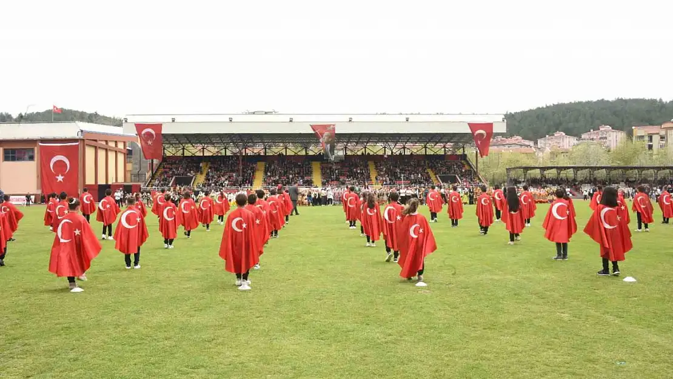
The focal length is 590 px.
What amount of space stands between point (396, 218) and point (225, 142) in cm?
4902

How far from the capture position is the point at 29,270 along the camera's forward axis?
13.4 m

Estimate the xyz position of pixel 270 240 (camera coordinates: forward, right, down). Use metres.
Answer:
(19.50, -2.20, 1.68)

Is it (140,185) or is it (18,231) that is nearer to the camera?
(18,231)

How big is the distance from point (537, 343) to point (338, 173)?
53.0 meters

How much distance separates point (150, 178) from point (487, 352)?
5364 cm

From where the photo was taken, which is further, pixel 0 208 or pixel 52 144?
pixel 52 144

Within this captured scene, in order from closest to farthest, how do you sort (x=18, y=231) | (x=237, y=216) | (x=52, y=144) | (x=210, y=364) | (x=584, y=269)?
1. (x=210, y=364)
2. (x=237, y=216)
3. (x=584, y=269)
4. (x=18, y=231)
5. (x=52, y=144)

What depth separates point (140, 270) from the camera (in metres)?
13.0

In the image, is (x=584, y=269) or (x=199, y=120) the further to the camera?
(x=199, y=120)

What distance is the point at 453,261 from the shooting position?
1410 cm

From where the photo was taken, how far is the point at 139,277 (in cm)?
1207

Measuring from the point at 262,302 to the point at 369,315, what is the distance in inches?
76.6

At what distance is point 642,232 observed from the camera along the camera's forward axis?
21.1m

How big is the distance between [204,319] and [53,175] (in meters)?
44.9

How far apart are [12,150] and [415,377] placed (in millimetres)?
57328

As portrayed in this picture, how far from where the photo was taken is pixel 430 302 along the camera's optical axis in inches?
360

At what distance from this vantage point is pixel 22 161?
5372 cm

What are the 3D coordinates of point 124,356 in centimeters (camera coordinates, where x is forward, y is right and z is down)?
(646, -232, 183)

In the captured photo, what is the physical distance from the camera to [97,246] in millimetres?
10781

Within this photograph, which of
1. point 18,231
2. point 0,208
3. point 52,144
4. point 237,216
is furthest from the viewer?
point 52,144

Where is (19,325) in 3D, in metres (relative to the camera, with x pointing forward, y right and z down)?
(7.97, -4.28, 1.84)

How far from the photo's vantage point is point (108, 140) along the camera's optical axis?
57.9m
